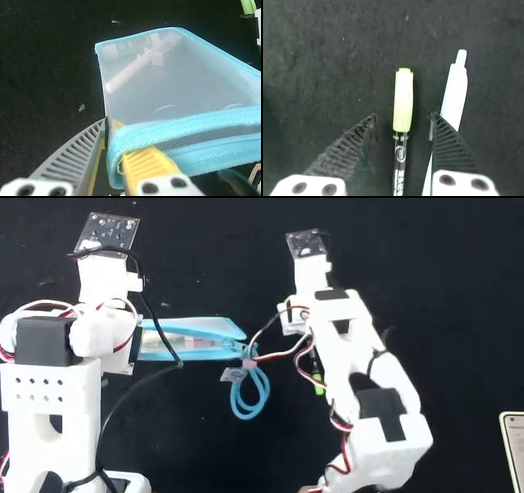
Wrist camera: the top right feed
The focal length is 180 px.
How far off is the spot at pixel [324, 110] from whoever took this picture, in mm? 136 mm
The pale blue pen @ [454, 90] is how far from the camera, in mm? 131 mm
Estimate the distance that separates the pale blue pen @ [454, 90] and the green-capped pen @ [402, 102]. In mm, please. 39 mm
